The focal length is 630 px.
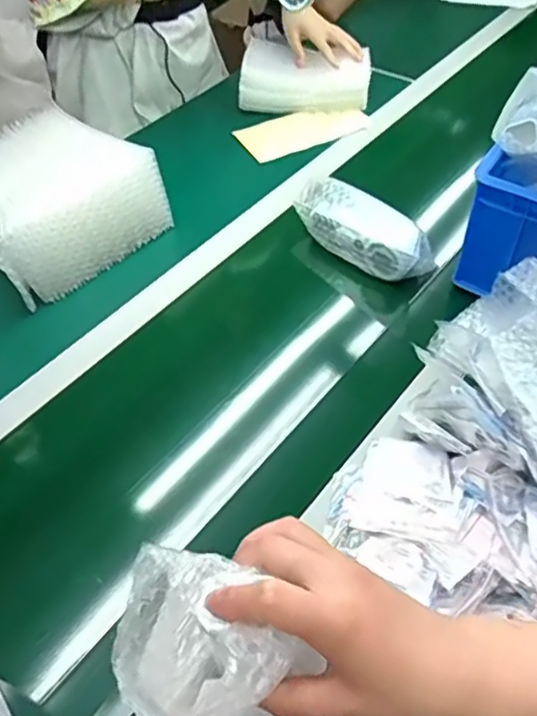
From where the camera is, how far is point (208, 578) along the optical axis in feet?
0.99

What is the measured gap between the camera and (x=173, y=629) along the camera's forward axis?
1.041ft

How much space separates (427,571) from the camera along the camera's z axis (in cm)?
53.0

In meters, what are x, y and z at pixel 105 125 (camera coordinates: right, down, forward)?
(-0.270, -0.385, 1.050)

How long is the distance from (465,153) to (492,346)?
118.6 centimetres

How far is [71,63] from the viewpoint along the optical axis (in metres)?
0.99

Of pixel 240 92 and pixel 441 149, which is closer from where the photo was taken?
pixel 240 92

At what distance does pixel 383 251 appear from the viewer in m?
0.78

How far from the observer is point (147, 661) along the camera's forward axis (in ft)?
1.00

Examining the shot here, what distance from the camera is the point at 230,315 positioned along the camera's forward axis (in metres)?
1.25

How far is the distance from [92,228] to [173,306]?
45.7 centimetres

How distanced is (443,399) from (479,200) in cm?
24.1

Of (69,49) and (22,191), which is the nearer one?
(22,191)

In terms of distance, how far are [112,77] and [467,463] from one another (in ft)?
2.72

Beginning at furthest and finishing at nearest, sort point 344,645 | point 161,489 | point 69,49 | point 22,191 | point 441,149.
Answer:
1. point 441,149
2. point 161,489
3. point 69,49
4. point 22,191
5. point 344,645

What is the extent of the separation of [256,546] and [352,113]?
3.057 feet

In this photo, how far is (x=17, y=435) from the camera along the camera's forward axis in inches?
33.71

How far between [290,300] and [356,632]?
0.96m

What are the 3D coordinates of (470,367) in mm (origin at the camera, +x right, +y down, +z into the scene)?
(208, 10, 653)

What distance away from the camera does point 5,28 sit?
65.70 inches

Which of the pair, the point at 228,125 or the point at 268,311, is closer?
the point at 228,125

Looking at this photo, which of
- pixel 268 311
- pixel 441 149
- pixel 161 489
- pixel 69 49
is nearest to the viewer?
pixel 69 49

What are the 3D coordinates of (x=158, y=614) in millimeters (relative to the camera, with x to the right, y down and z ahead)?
(-54, 127, 314)
